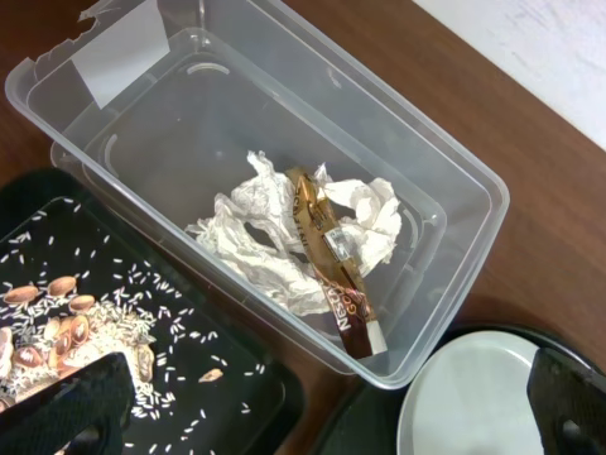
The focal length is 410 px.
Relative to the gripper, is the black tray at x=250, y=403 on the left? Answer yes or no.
yes
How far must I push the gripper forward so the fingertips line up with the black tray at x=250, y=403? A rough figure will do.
16 cm
